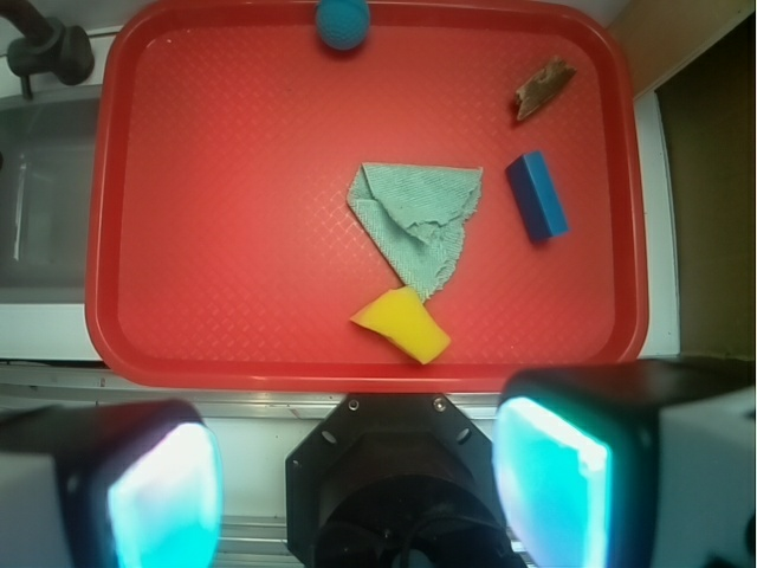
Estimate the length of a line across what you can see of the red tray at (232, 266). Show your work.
Physical span ≈ 40.5 cm
Edge pixels: (94, 195), (640, 195)
Span in pixels = 640 - 94 = 546 px
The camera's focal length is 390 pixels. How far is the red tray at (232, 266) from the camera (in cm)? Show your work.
Depth = focal length * physical span / span in pixels = 390 * 40.5 / 546 = 28.9 cm
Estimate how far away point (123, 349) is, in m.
0.273
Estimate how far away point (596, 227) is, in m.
0.293
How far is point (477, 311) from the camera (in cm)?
28.7
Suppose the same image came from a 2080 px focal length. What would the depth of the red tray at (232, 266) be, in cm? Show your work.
Depth = focal length * physical span / span in pixels = 2080 * 40.5 / 546 = 154.3 cm
